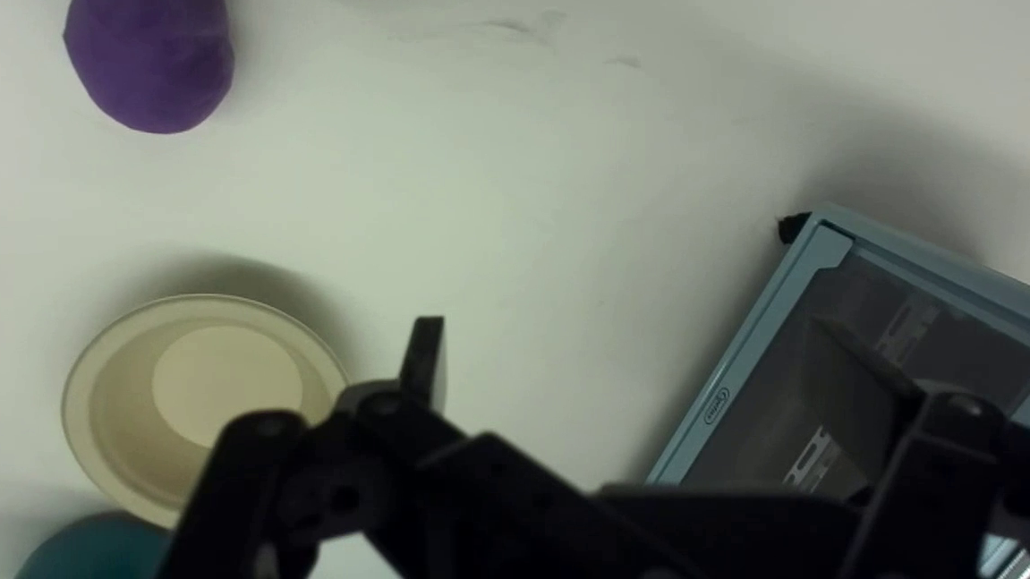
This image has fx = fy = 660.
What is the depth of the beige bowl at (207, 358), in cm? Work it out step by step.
Actual span ≈ 15.2 cm
Edge pixels: (83, 466), (292, 318)
Span in the image = √((292 - 83)² + (466 - 318)²) = 256 px
Depth = focal length · actual span / span in the image = 660 · 15.2 / 256 = 39.2 cm
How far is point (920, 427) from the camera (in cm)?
10.5
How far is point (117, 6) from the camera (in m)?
0.277
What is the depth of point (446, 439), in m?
0.103
